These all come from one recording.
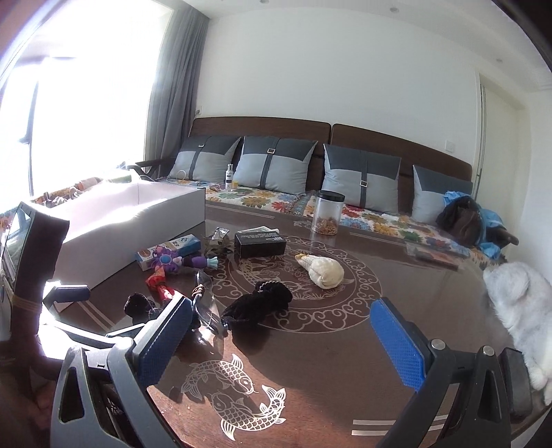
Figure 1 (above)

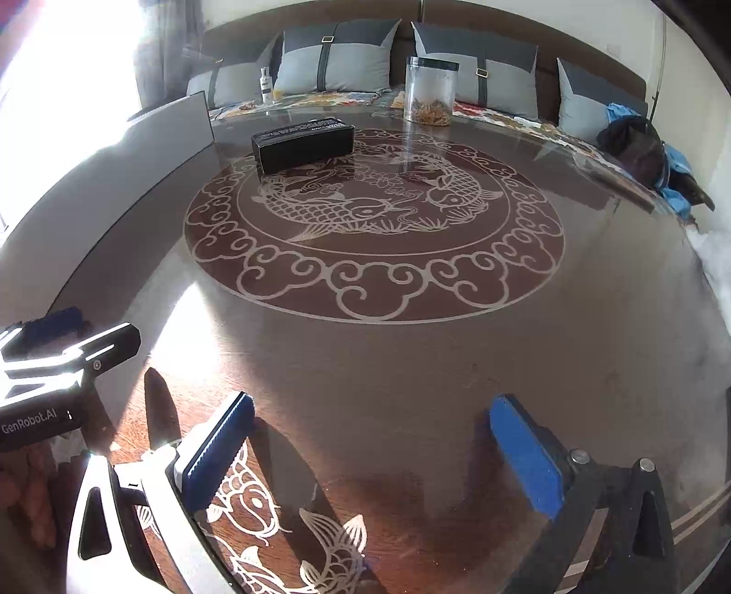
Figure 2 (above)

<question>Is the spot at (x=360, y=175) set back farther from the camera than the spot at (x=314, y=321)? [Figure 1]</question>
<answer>Yep.</answer>
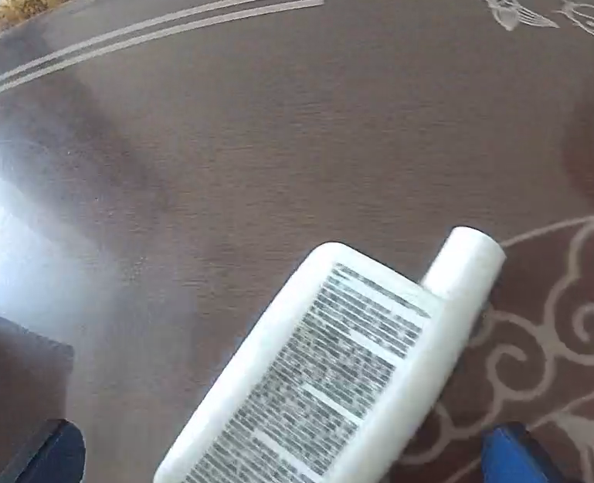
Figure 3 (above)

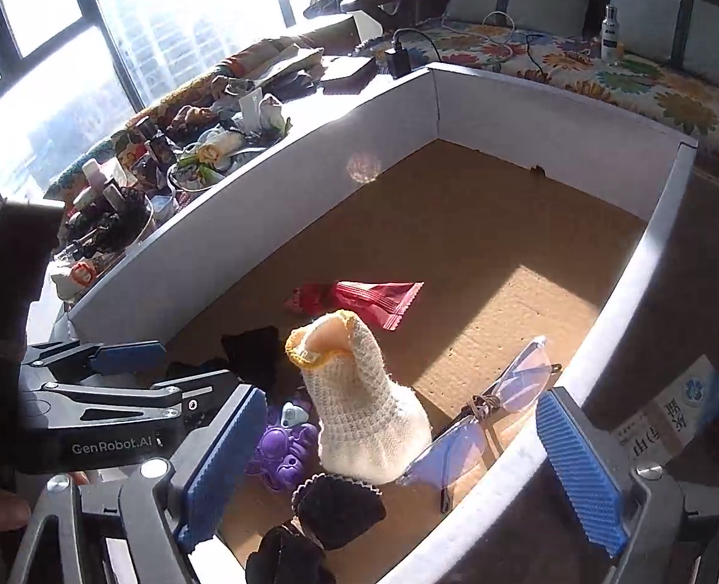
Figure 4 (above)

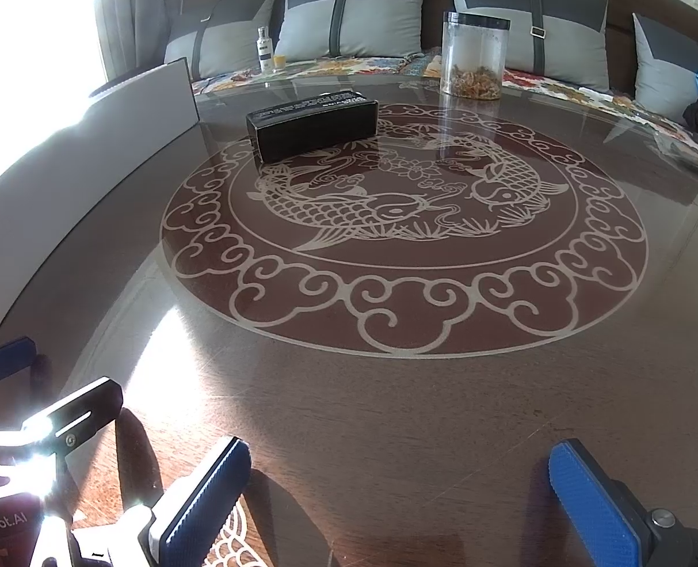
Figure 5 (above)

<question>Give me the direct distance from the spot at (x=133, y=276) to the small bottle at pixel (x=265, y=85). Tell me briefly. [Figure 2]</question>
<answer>Just about 1107 millimeters.</answer>
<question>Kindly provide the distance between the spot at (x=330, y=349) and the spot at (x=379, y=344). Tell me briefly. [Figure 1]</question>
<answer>76 millimeters or so.</answer>
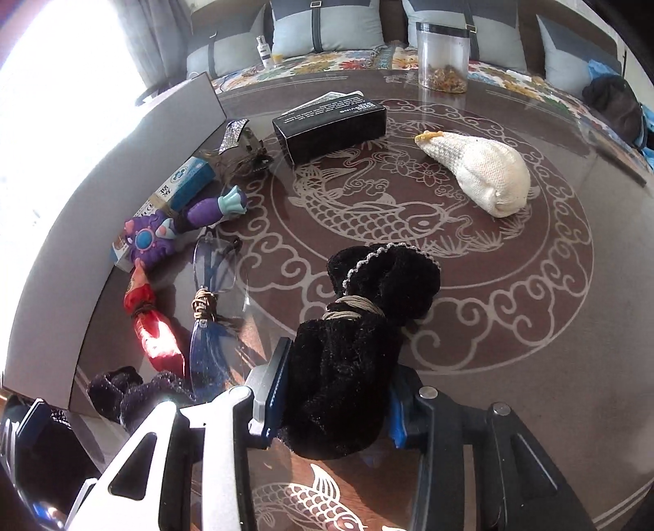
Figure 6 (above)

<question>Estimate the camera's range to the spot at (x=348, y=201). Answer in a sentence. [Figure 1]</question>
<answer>That's 1332 millimeters.</answer>
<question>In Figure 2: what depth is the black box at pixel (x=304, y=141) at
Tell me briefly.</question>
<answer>Roughly 238 millimeters from the viewpoint.</answer>
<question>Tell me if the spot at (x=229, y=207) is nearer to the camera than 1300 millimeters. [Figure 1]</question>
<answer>Yep.</answer>
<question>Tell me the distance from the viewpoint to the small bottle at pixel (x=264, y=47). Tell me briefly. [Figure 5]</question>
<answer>958 millimeters or so.</answer>
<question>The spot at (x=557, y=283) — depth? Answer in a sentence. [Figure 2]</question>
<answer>I'd say 161 millimeters.</answer>
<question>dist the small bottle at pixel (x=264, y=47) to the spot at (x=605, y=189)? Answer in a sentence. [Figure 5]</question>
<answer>I'd say 1132 millimeters.</answer>
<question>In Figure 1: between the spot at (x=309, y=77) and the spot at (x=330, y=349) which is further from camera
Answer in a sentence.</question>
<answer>The spot at (x=309, y=77) is further.</answer>
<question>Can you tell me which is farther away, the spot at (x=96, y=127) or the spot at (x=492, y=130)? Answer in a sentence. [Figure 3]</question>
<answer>The spot at (x=96, y=127) sits farther back.</answer>
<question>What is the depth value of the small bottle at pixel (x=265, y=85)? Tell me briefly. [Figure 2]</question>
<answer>790 millimeters.</answer>
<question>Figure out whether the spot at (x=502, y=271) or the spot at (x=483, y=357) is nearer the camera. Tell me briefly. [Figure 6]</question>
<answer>Looks like the spot at (x=483, y=357).</answer>
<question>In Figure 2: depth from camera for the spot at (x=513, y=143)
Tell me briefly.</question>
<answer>Roughly 351 millimeters.</answer>
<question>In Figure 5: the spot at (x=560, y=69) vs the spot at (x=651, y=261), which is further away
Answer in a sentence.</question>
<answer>The spot at (x=560, y=69) is further.</answer>
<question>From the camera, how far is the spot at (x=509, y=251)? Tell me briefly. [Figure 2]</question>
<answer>Somewhere near 178 millimeters.</answer>
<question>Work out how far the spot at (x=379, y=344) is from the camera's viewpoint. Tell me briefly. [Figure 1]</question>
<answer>Somewhere near 249 millimeters.</answer>
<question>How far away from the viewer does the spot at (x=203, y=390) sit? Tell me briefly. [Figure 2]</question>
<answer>Roughly 116 millimeters.</answer>
